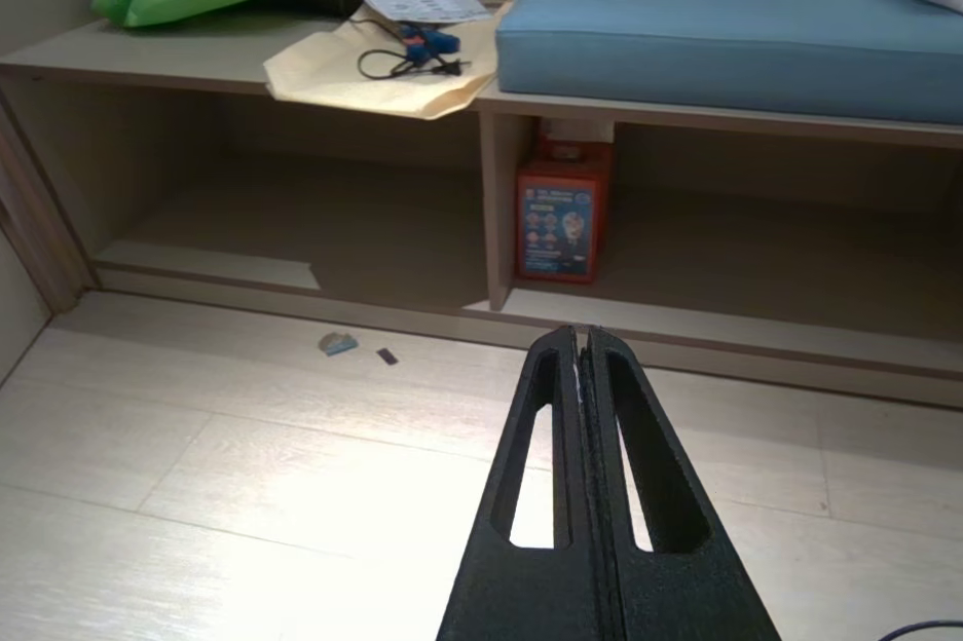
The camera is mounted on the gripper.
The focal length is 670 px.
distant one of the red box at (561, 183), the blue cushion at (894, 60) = The red box
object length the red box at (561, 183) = 225 mm
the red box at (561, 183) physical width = 143 mm
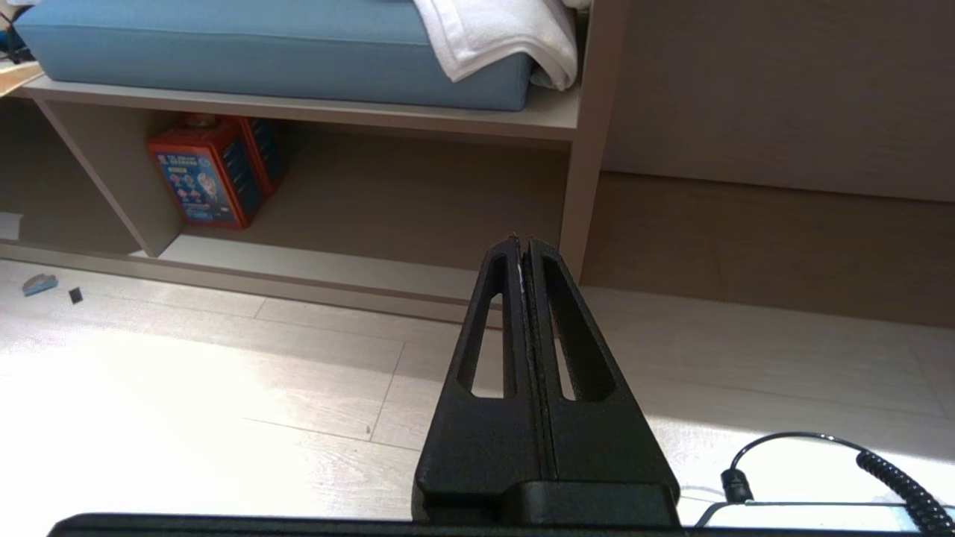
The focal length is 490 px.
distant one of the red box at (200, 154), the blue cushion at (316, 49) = The red box
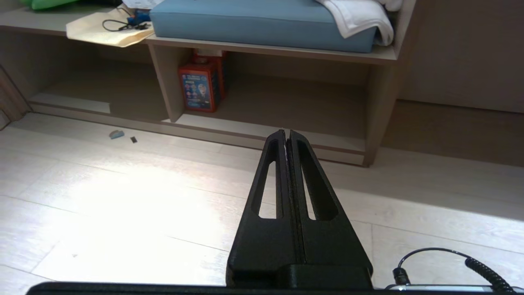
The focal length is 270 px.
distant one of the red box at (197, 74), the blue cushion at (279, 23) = The red box
